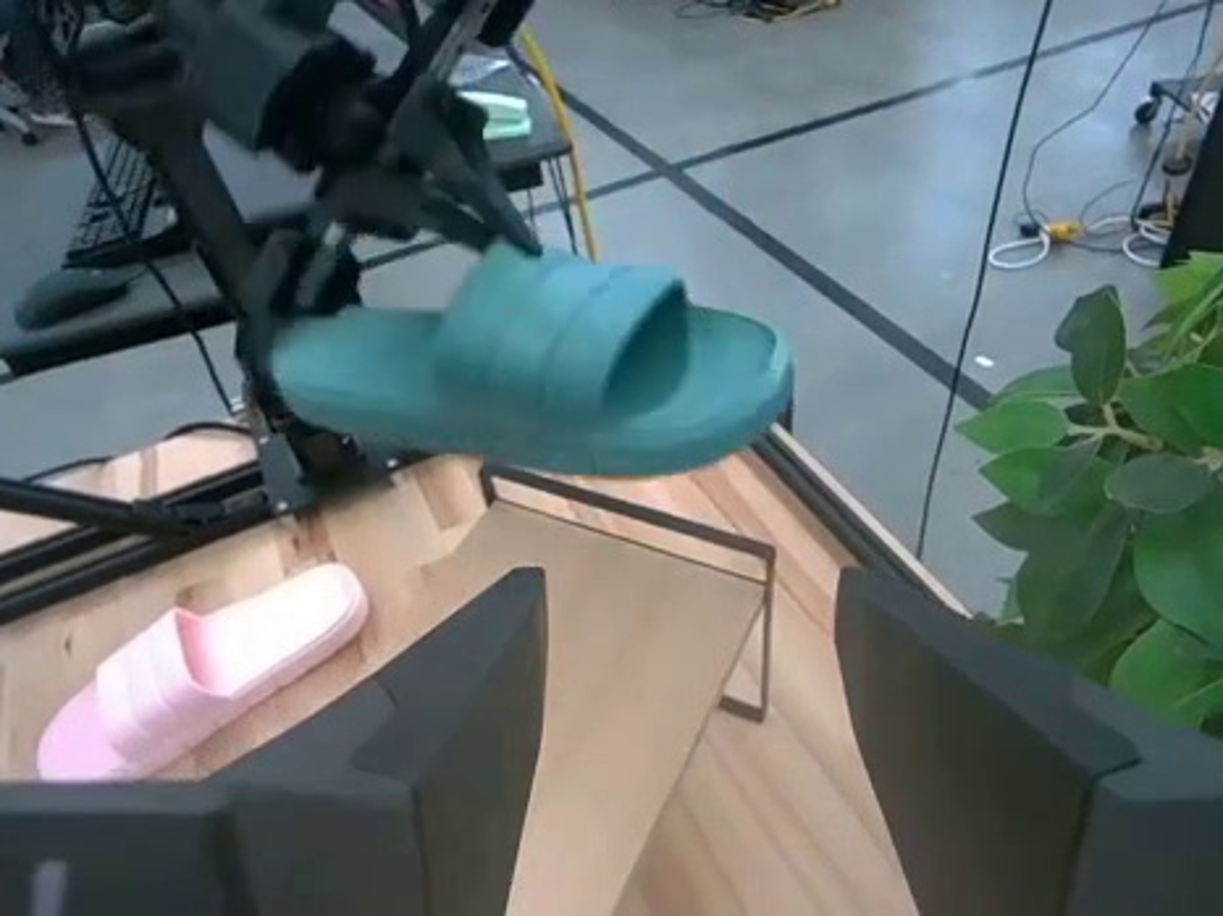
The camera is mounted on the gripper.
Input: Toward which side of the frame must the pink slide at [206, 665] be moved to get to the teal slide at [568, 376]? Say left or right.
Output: Right.
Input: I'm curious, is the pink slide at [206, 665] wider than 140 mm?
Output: No.
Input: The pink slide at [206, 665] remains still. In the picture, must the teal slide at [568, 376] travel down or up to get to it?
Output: Down.
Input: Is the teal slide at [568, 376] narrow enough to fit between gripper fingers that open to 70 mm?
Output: No.
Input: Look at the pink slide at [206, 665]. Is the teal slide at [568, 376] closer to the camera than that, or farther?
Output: Closer.
